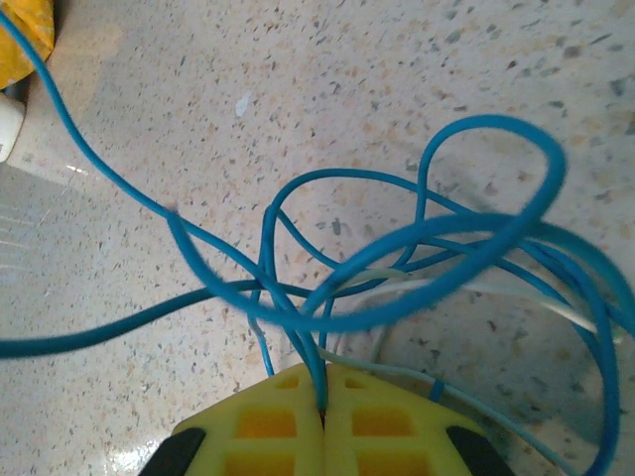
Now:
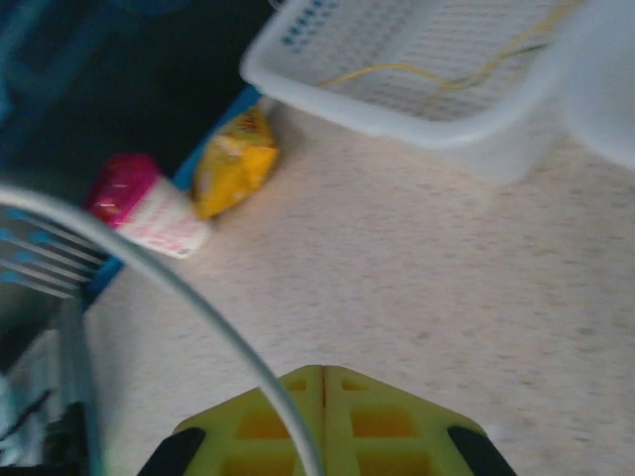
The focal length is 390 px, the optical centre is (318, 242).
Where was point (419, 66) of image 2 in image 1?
out of view
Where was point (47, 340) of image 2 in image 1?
out of view
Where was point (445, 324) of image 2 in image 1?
[201, 34]
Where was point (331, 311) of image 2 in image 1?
[113, 107]
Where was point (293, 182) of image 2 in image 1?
[79, 17]
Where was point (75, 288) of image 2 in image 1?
out of view
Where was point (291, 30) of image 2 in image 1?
out of view
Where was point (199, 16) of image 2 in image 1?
out of view
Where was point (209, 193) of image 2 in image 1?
out of view
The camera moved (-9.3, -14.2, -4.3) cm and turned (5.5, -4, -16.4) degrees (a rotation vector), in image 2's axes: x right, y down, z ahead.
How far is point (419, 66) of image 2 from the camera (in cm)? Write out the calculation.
In image 1: out of view, so can't triangulate
Depth by eye ≈ 34.9 cm
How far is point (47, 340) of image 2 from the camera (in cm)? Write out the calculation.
In image 1: out of view, so can't triangulate
Depth by eye ≈ 57.0 cm
